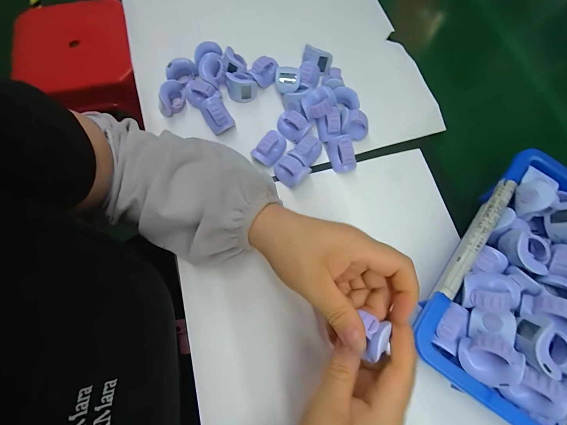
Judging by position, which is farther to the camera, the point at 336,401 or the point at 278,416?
the point at 278,416

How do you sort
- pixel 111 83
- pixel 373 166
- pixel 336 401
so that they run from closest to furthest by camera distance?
pixel 336 401 → pixel 373 166 → pixel 111 83

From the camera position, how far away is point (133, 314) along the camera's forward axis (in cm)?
30.2

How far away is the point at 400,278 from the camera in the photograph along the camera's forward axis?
0.642 ft

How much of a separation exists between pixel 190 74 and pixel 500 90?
1866 millimetres

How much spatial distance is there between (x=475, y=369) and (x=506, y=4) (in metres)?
1.755

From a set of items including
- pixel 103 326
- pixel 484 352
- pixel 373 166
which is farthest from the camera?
pixel 373 166

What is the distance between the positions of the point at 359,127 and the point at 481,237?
0.175 meters

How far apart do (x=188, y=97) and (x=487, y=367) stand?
40.9cm

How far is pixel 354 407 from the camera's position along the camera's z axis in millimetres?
199

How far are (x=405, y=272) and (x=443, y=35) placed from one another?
178.7 cm

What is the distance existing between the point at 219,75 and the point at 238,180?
0.632 feet

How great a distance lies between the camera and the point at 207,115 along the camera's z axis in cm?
36.0

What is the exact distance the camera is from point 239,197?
234 millimetres

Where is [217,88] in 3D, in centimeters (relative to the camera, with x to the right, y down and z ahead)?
(-8.3, -15.7, 36.7)

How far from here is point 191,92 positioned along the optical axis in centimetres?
36.1

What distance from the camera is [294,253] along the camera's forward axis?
0.699ft

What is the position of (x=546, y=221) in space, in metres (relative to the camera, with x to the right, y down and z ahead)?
(0.249, 0.008, 0.270)

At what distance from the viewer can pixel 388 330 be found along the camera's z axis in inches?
8.09

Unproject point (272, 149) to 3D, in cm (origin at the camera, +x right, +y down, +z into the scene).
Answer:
(-1.2, -7.4, 34.3)

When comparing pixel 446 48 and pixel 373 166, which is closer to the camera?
pixel 373 166

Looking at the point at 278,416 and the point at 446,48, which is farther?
the point at 446,48

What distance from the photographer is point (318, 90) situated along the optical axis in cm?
34.6
